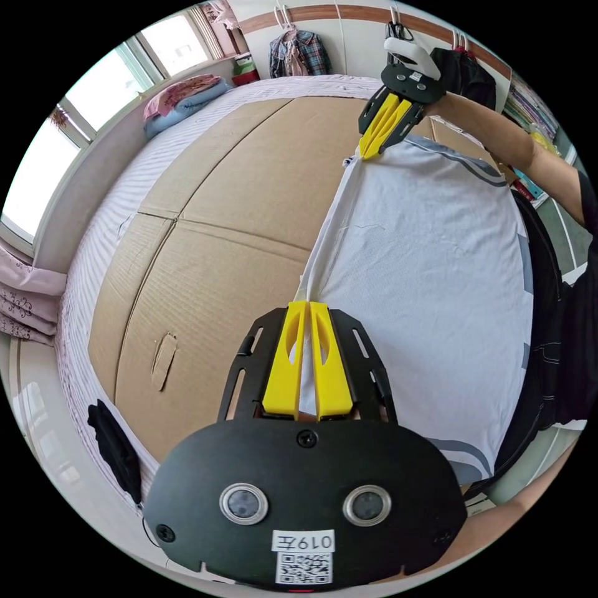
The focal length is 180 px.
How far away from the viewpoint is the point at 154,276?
0.283 metres

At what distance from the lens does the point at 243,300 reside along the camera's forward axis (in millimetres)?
238

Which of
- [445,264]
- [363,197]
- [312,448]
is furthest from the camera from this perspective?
[363,197]

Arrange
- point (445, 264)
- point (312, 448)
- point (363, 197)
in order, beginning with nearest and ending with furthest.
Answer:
point (312, 448) → point (445, 264) → point (363, 197)

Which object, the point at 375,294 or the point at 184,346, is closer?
the point at 375,294

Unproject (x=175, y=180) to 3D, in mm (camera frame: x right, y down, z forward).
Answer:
(-357, -348, 350)

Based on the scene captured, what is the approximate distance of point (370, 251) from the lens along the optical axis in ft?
0.695

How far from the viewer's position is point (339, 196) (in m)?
0.243

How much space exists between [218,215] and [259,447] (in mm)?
349

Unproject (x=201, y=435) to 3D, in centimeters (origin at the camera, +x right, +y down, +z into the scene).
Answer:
(-3.5, 4.6, 4.5)

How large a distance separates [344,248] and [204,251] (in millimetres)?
232

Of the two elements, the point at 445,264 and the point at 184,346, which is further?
the point at 184,346

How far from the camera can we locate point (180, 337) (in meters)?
0.244

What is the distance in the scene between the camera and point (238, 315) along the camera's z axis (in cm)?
23.4

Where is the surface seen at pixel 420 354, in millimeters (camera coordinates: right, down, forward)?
(145, 62, 179)

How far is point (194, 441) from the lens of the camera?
0.042 m

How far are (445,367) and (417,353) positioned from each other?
4.7 centimetres

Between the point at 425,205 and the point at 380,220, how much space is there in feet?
0.316

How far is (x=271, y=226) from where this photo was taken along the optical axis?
25.7cm

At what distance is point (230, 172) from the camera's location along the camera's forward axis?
12.30 inches

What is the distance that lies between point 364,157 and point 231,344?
0.383 metres

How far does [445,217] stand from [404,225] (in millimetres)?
92
